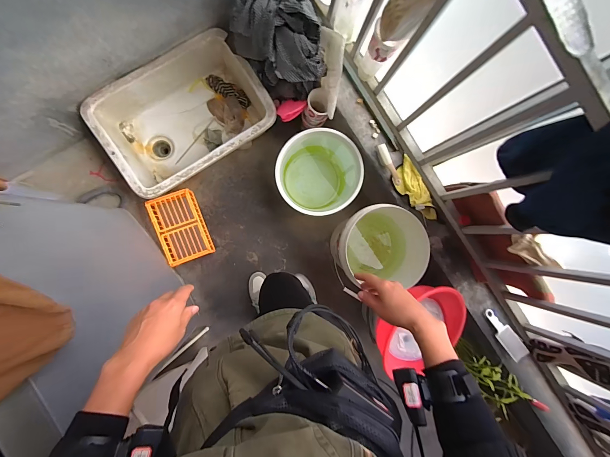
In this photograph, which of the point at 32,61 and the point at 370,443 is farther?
the point at 32,61

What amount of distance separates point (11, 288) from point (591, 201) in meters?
0.895

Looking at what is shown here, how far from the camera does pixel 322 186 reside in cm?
125.1

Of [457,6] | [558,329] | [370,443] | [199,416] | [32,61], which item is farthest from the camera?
[558,329]

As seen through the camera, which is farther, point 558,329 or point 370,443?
point 558,329

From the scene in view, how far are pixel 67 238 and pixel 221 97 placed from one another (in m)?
0.728

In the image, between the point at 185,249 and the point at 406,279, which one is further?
the point at 185,249

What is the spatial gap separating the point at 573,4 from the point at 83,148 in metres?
1.467

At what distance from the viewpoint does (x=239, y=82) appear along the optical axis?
1.201m

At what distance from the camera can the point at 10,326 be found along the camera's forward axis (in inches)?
15.93

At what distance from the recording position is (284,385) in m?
0.370

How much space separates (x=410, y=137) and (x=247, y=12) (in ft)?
2.034

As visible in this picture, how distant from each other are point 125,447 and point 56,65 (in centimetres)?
101.7

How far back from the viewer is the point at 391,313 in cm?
44.6

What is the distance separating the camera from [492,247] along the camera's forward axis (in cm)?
86.1

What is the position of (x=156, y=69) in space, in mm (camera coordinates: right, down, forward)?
(-528, -566, 1060)

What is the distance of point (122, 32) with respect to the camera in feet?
2.908

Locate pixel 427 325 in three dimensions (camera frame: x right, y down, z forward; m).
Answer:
(0.177, 0.140, 0.415)

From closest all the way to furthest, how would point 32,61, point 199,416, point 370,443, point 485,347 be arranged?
point 370,443 < point 199,416 < point 32,61 < point 485,347

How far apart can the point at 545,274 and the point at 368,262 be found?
613 millimetres

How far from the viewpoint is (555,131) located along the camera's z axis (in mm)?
503

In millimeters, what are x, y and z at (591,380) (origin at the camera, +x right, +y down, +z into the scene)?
(809, 429, 797)

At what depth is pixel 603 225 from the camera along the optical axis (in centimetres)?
46.8
